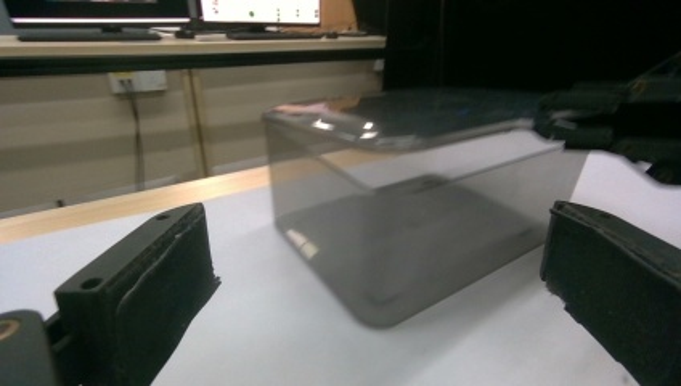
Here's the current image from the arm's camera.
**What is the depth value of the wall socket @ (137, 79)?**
Approximately 1.172 metres.

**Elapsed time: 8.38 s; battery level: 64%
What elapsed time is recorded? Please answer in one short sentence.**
The recorded elapsed time is 8.38 s.

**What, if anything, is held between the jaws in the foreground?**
The jaws in the foreground are open and do not appear to be holding anything.

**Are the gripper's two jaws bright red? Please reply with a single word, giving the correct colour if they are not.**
Black.

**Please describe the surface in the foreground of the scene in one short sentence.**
The foreground surface is a flat, white tabletop or covering with a light wooden edge.

